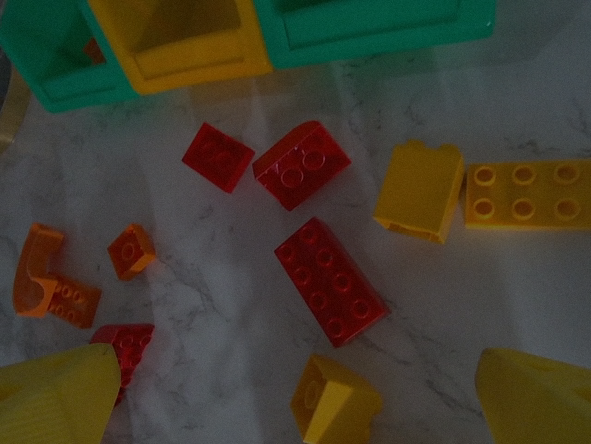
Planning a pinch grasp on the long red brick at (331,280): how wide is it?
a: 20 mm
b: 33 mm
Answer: b
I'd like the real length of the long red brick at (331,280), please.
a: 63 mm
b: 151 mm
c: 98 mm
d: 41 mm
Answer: a
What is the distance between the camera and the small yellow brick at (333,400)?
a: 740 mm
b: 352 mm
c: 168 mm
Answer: c
